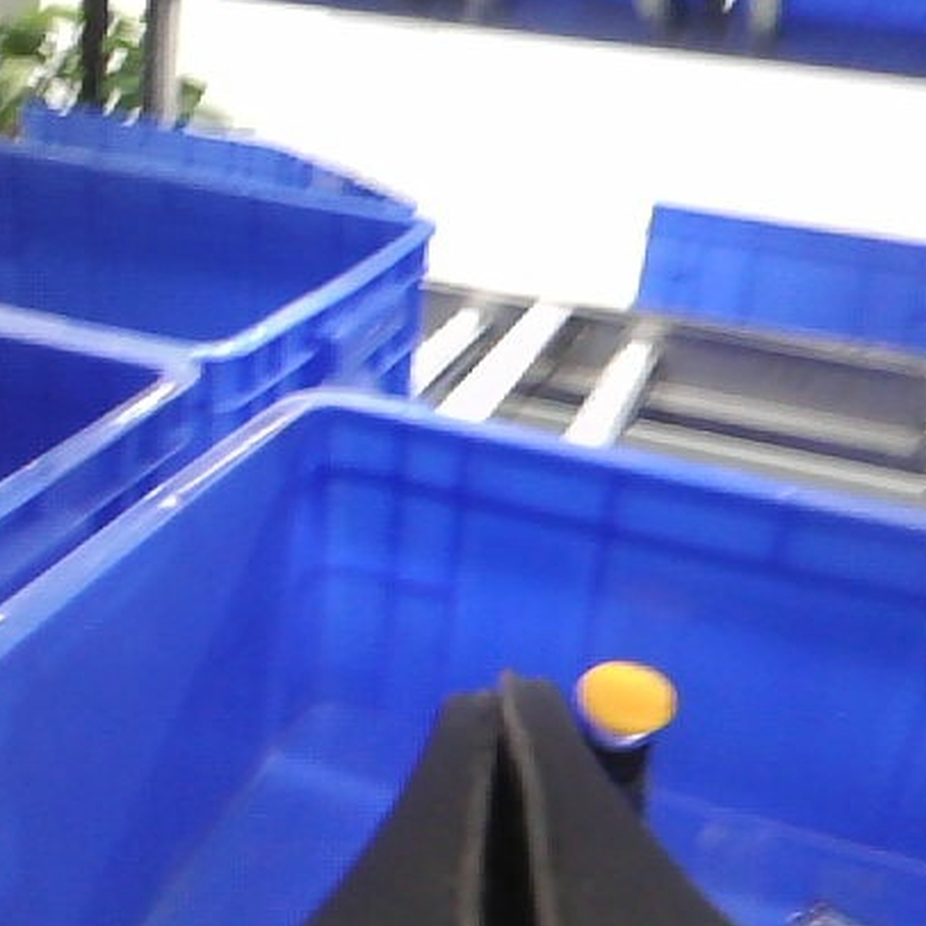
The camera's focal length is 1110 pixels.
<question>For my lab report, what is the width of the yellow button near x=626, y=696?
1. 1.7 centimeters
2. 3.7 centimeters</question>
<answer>2</answer>
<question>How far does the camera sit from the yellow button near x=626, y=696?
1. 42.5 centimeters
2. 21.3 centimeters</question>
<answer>1</answer>
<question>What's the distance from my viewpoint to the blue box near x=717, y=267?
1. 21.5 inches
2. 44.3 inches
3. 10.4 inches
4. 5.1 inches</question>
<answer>2</answer>
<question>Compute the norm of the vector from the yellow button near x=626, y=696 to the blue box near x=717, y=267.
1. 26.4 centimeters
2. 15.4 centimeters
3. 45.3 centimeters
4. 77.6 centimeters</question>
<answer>4</answer>
